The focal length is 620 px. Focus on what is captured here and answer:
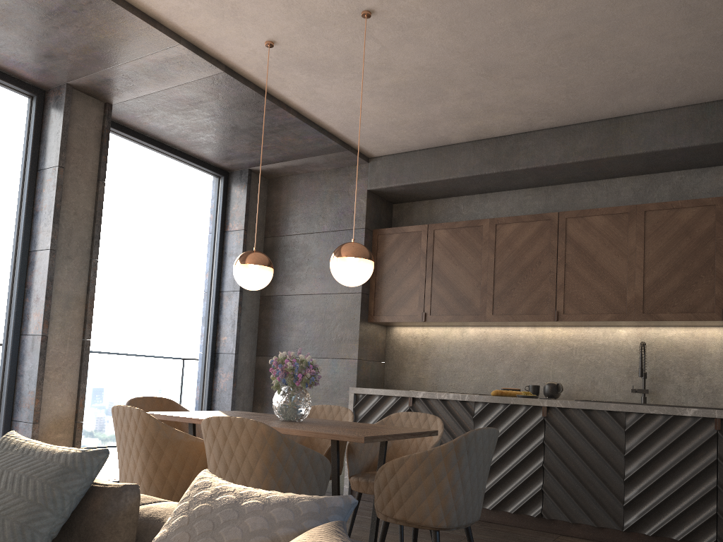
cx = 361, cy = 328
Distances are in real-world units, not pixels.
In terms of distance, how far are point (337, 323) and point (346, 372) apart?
0.46 m

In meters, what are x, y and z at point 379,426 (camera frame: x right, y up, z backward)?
(0.10, -0.54, -3.41)

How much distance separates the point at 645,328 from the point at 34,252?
14.9 feet

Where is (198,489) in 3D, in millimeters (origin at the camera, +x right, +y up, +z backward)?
(-427, -423, -1636)

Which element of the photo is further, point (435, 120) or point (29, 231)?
point (435, 120)

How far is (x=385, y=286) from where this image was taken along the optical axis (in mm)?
5663

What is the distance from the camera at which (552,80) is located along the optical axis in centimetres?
411

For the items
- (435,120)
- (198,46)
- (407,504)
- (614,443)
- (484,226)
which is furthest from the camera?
(484,226)

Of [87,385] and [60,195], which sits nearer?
[60,195]

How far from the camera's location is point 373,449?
3.86 meters

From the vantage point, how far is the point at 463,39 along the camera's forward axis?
3.68 m

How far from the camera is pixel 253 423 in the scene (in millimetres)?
2522

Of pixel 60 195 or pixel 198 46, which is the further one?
pixel 60 195

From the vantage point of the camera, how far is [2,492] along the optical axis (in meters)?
1.72

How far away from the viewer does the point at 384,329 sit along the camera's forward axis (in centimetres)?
597

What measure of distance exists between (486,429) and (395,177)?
131 inches

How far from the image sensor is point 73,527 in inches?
68.8

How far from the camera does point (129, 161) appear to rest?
207 inches

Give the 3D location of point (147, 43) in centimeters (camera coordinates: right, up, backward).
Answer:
(-132, 175, -384)

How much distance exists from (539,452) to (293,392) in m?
2.13

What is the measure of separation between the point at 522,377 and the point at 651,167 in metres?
1.92

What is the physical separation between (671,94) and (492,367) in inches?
96.8

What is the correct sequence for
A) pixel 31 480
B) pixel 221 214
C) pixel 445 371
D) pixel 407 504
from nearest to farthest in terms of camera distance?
pixel 31 480, pixel 407 504, pixel 445 371, pixel 221 214
